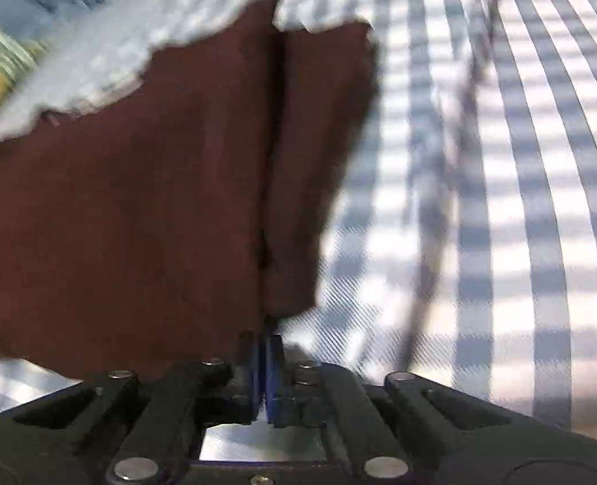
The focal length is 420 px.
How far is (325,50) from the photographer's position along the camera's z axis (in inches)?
9.67

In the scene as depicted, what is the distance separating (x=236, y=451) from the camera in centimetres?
13.8

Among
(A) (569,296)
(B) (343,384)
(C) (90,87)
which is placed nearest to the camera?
(B) (343,384)

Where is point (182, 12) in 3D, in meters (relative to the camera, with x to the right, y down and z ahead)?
(-0.157, -0.327, 0.520)

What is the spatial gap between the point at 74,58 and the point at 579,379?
85.2 cm

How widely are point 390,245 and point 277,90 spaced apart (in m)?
0.12

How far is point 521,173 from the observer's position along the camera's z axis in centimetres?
16.9

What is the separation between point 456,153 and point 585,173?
0.202ft

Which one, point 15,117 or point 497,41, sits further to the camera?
point 15,117

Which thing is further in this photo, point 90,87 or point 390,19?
point 90,87

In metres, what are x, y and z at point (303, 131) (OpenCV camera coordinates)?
(0.003, -0.055, 0.207)

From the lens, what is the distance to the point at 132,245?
217 millimetres

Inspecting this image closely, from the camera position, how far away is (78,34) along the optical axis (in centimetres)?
82.1

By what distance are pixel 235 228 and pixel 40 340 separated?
137 millimetres

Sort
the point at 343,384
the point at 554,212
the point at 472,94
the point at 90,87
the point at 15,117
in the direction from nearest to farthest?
the point at 343,384, the point at 554,212, the point at 472,94, the point at 90,87, the point at 15,117

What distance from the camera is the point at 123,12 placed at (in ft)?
2.39

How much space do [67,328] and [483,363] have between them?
0.20m

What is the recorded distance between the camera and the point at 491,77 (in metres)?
0.21

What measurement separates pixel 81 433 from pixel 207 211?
0.15 metres

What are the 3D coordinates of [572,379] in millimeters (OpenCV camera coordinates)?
(93, 45, 115)

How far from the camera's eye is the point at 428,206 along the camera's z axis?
15.4 centimetres

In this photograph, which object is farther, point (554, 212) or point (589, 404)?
point (554, 212)

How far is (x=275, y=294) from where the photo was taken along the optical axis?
0.17 metres
